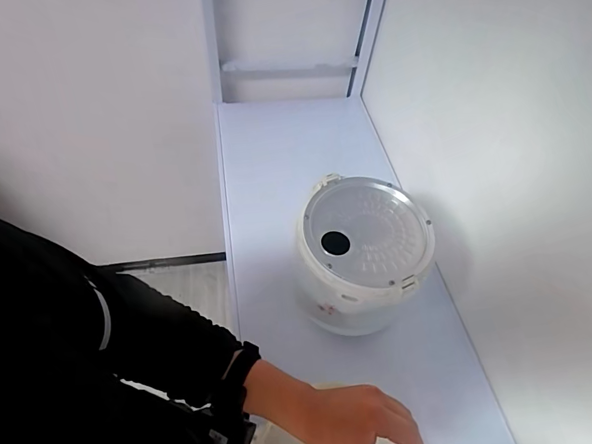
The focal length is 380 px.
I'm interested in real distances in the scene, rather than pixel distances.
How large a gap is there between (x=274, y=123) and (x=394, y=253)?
0.741 m

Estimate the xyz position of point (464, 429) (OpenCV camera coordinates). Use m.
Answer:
(0.278, 0.341, 0.619)

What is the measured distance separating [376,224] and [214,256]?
1391mm

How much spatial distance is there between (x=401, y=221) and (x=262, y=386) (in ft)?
1.002

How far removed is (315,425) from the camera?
0.395m

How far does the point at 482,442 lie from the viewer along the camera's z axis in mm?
599

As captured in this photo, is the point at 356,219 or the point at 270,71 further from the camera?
the point at 270,71

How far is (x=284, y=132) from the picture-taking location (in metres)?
1.180

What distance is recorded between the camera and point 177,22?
32.92 inches

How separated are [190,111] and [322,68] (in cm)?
39.6

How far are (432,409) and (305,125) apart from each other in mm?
831

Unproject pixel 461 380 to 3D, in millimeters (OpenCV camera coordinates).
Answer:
(283, 271, 646)

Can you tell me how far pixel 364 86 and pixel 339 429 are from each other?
87.6 centimetres

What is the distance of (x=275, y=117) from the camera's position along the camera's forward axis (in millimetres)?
1133

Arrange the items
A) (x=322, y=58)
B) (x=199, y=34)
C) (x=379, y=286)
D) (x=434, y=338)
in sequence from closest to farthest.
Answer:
(x=379, y=286) < (x=434, y=338) < (x=199, y=34) < (x=322, y=58)

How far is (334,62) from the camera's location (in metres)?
1.025

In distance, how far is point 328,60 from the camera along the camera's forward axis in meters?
1.011

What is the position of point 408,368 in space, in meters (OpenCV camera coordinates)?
(0.206, 0.267, 0.685)

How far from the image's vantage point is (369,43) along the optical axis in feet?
2.945

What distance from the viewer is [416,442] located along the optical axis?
1.205ft

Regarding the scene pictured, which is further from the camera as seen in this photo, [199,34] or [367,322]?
[199,34]

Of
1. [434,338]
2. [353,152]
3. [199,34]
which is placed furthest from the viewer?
[353,152]

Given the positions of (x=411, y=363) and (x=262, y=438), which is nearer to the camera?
(x=262, y=438)
